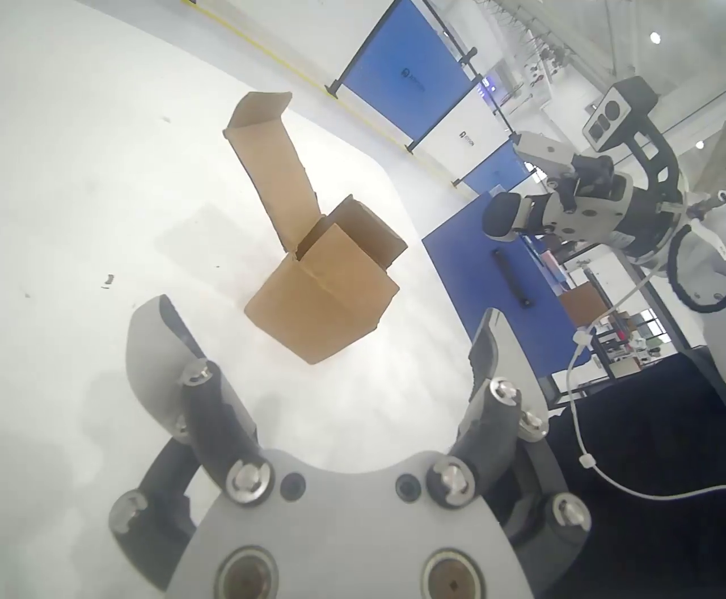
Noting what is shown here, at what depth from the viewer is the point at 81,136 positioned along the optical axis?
207mm

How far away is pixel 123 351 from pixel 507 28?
7.021 meters

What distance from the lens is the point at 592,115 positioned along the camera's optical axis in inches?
10.15

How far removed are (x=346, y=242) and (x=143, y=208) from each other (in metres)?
0.175

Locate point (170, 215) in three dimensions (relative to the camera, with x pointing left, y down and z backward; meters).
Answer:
(0.159, -0.073, -0.231)

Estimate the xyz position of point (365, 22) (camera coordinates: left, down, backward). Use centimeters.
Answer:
(-12.0, -259.6, -239.1)

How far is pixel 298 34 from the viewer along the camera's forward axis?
2386 mm

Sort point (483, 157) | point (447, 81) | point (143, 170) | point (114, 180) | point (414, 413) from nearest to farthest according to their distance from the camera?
point (114, 180)
point (143, 170)
point (414, 413)
point (447, 81)
point (483, 157)

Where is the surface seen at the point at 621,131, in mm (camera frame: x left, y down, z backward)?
(-261, -163, -239)

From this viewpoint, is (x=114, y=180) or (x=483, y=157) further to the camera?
(x=483, y=157)

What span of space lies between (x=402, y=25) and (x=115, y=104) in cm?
339.9

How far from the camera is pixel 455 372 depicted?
1.373ft

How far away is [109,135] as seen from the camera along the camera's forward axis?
0.225 m

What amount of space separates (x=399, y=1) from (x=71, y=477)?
3.605 metres

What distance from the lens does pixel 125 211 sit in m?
0.205

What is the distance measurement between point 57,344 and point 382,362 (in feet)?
0.897

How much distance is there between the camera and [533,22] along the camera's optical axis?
4.351 meters

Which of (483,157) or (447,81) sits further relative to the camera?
(483,157)

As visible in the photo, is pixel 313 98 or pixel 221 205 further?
pixel 313 98

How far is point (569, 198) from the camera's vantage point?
223mm

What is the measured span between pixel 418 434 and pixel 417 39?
12.079 ft

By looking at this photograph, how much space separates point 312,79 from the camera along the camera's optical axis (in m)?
2.742

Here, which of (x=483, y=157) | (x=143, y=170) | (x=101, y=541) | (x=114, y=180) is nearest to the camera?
(x=101, y=541)
